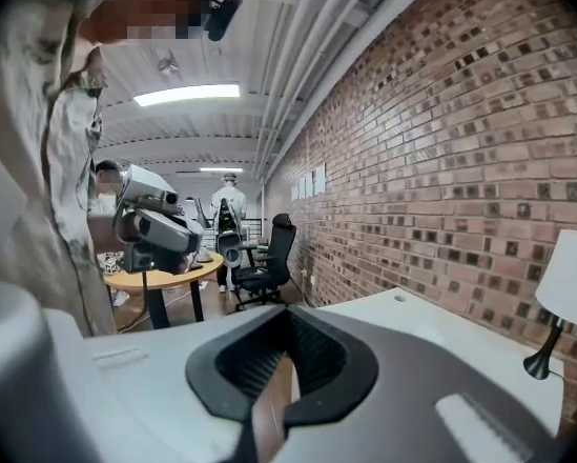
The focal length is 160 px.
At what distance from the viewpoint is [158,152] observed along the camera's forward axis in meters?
2.888

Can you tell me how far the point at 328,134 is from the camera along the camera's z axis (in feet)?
4.332

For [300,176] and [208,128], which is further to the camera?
[208,128]

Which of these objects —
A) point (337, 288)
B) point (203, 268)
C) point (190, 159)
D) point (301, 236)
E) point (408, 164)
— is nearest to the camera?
point (408, 164)

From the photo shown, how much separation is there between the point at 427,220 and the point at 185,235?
31.82 inches

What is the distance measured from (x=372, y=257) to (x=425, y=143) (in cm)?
66.2

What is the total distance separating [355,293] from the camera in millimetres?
1023

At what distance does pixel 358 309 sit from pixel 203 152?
4.124 metres

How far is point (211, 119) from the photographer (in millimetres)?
2430

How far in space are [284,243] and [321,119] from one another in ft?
4.544

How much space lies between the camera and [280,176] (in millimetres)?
3362

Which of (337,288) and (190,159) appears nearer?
(337,288)

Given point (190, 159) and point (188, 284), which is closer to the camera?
point (188, 284)

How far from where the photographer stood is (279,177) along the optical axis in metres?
3.501

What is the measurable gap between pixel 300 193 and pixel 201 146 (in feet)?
9.208

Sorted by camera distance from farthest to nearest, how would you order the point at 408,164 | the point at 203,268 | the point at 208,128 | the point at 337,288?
the point at 208,128
the point at 337,288
the point at 203,268
the point at 408,164

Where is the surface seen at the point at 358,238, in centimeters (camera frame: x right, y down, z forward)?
(47.1, 4.7, 101.0)

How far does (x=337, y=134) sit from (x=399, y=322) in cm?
135.3

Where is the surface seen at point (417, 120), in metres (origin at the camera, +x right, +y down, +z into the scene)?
(0.598, -0.507, 0.515)

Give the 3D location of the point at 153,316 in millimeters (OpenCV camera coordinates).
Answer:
(-1084, 692, 963)

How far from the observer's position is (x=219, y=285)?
214.3cm

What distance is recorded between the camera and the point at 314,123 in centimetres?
158.2

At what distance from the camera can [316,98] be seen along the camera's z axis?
4.756 feet
